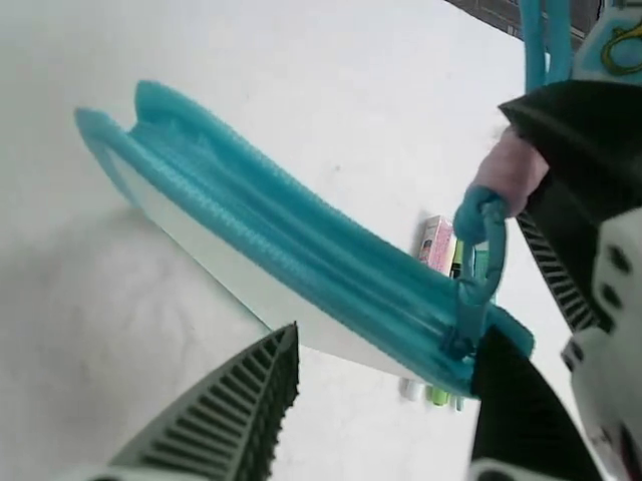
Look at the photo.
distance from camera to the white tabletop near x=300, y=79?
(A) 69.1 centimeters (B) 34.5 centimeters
B
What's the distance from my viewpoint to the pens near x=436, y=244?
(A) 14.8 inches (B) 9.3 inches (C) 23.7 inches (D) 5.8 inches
A
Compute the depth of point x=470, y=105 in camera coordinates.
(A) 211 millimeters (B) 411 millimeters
B
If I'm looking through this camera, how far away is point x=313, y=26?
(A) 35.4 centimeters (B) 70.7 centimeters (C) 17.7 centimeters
A
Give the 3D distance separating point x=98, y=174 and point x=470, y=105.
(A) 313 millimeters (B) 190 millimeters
A
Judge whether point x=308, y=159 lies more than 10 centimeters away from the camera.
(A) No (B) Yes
B
